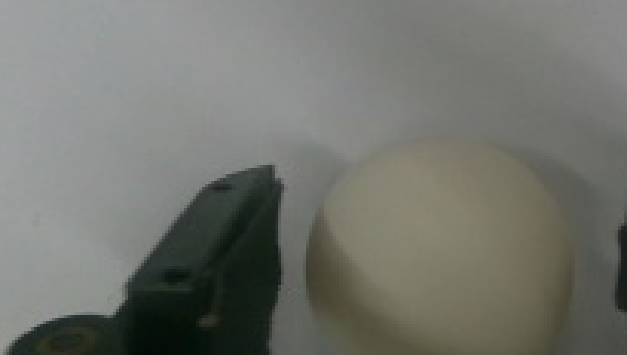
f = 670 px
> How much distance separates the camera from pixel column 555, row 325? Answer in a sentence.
By my estimate, pixel column 555, row 325 is 7.6 centimeters from the camera.
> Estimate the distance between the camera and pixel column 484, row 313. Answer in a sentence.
The camera sees pixel column 484, row 313 at a depth of 8.5 centimeters.
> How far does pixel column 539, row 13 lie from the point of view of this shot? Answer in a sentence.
Seen from the camera, pixel column 539, row 13 lies at a depth of 12.7 centimeters.
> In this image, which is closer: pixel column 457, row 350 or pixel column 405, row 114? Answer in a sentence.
Checking pixel column 457, row 350 against pixel column 405, row 114, the one with less depth is pixel column 457, row 350.
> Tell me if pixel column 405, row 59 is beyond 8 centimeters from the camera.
yep
